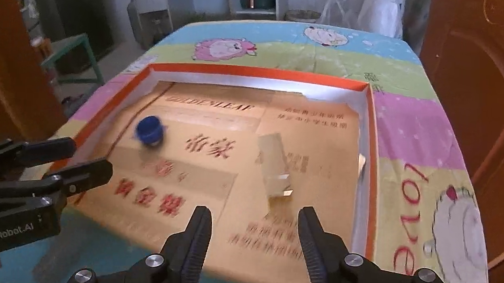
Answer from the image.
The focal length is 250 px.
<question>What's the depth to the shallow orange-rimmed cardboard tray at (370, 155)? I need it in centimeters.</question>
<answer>I'd say 19.7 cm.</answer>
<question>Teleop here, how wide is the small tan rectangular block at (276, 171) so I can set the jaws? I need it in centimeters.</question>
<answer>Around 2.2 cm across.</answer>
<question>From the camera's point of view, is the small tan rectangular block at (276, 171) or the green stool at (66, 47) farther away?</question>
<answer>The green stool is the farther one.</answer>
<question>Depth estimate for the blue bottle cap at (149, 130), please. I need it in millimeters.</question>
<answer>245 mm from the camera.</answer>
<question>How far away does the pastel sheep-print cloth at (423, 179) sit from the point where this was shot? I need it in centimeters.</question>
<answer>Roughly 20.2 cm.</answer>
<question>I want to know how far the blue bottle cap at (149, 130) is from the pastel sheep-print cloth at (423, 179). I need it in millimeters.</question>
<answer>My estimate is 282 mm.</answer>
